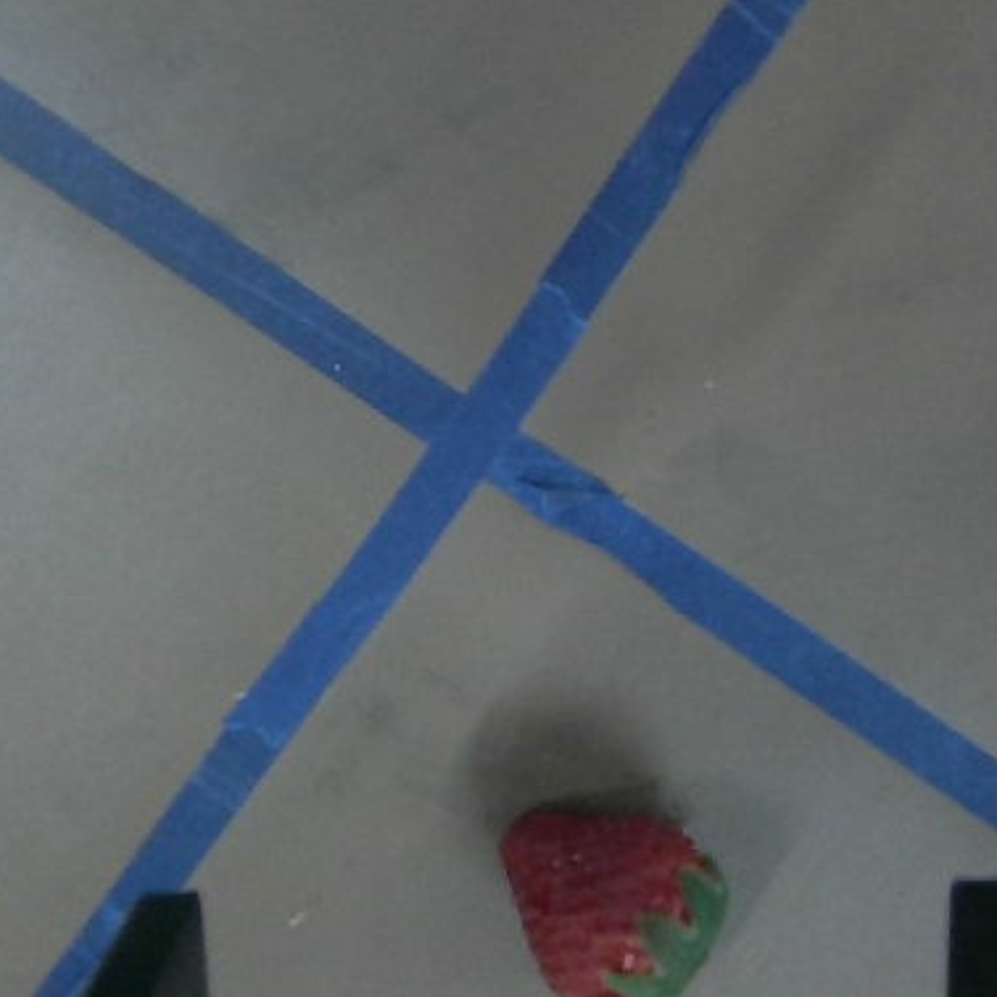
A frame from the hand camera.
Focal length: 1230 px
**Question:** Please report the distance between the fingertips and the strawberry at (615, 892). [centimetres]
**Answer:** 2.6 cm

